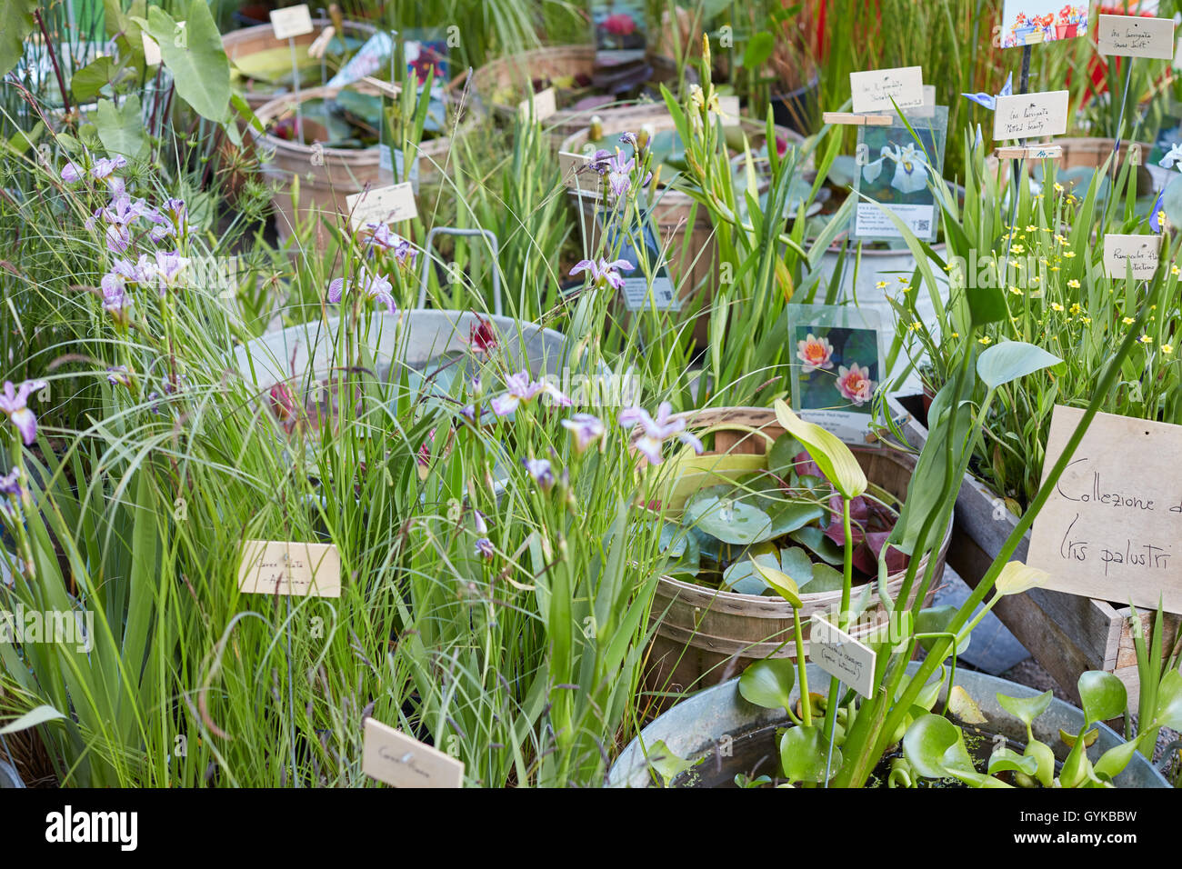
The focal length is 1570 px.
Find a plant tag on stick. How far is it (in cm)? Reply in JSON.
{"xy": [290, 569], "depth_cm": 163.0}
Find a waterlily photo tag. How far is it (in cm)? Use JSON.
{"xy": [836, 368], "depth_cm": 229.0}
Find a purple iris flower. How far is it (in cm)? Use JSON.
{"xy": [657, 431], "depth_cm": 146.3}
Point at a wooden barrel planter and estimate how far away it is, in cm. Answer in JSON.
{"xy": [755, 618], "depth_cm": 187.9}
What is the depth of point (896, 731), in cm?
178.6
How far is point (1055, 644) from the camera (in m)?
2.012
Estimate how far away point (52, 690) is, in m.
1.697
